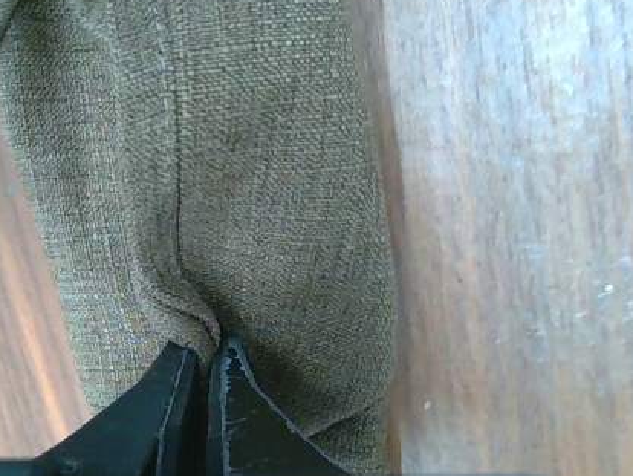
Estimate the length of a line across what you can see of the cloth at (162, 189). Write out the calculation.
Actual size ≈ 8.4 cm
Endpoints: (36, 210), (377, 156)
Apparent size = √((377 − 36)² + (210 − 156)²) = 345 px
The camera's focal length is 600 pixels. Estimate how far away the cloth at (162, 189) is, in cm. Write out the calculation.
Distance = focal length × actual size ÷ apparent size = 600 × 8.4 ÷ 345 = 14.6 cm
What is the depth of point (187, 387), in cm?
10.7
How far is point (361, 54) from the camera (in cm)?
13.5
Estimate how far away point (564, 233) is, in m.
0.130
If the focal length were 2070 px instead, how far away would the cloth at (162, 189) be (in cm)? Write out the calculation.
Distance = focal length × actual size ÷ apparent size = 2070 × 8.4 ÷ 345 = 50.4 cm
